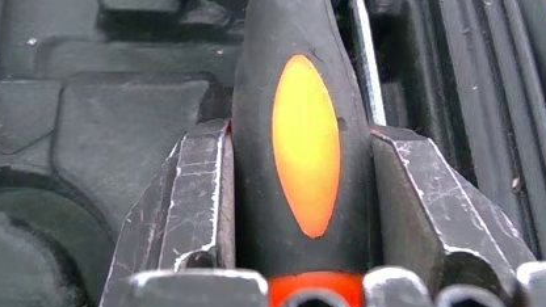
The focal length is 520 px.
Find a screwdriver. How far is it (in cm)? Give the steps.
Position in the image: (305, 141)
Edges: (239, 66), (349, 61)
Size in pixels = √((349 − 239)² + (66 − 61)²) = 110 px
True size ≈ 1.9 cm
Distance from the camera = focal length × true size ÷ size in pixels = 520 × 1.9 ÷ 110 = 9.0 cm
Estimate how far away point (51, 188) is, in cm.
11.1
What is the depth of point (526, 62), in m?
0.122
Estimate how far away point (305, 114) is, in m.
0.084
